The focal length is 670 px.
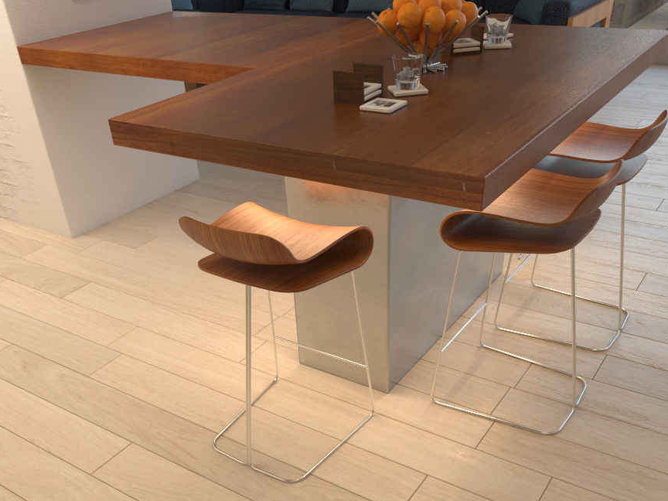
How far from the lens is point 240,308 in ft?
9.35

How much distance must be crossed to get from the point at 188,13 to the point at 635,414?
299 cm

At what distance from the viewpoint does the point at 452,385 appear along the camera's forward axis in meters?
2.30

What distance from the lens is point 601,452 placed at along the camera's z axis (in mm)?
1970

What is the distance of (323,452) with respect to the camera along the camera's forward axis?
2.01m

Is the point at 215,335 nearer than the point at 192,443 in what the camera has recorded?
No

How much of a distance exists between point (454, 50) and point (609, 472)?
4.86 ft

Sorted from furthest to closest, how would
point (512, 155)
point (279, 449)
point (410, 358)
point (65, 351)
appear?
point (65, 351) → point (410, 358) → point (279, 449) → point (512, 155)

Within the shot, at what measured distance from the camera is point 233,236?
5.37 ft

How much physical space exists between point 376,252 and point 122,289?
1472mm

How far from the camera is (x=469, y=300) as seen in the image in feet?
9.05

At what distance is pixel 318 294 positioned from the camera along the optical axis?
227 centimetres

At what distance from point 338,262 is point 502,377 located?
0.84 metres

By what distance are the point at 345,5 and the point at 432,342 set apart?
5.54 meters

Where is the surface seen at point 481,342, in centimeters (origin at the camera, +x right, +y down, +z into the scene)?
(55, 34, 251)

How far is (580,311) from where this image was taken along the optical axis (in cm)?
271

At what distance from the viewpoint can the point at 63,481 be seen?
1.93 m

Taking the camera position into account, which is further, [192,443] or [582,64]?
[582,64]

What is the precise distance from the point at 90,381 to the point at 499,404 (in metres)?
1.46

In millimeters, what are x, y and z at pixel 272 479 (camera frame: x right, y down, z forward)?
(-182, 672, 1910)

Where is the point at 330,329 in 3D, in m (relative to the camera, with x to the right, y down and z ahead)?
(-0.01, 0.27, 2.30)

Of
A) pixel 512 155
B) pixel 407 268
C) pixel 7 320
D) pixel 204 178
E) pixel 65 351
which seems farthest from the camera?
pixel 204 178

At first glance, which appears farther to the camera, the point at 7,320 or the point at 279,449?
the point at 7,320
